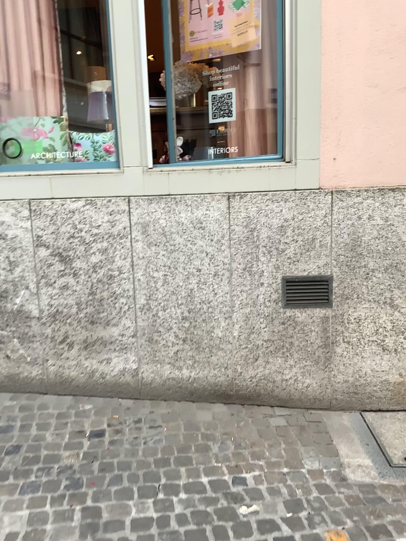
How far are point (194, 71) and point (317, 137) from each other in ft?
3.95

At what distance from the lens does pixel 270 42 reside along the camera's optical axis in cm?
309

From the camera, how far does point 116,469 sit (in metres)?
2.25

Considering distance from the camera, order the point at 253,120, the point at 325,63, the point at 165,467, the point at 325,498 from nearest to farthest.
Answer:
the point at 325,498 → the point at 165,467 → the point at 325,63 → the point at 253,120

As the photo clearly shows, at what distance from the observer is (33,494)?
2053 mm

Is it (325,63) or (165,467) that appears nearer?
(165,467)

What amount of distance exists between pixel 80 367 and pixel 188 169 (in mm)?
1480

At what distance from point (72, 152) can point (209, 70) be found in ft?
3.90

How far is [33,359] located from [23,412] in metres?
0.38

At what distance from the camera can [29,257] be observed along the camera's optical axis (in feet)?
9.52

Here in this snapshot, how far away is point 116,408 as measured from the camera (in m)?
2.85

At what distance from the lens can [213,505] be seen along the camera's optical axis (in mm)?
2020

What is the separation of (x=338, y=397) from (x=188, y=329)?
1.07 m

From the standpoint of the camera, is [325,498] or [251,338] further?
[251,338]

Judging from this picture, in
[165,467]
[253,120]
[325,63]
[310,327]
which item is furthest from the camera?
[253,120]

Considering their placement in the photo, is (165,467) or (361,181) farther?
(361,181)

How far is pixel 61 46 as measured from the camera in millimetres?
3135

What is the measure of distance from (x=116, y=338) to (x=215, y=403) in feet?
2.58

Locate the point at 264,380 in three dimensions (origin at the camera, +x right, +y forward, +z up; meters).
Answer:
(0.41, 2.95, -0.76)

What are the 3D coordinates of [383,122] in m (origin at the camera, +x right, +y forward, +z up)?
(1.07, 2.67, 0.84)

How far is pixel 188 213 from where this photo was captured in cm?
281

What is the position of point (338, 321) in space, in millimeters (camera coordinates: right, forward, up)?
(863, 2854, -359)

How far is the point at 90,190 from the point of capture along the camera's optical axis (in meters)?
2.83
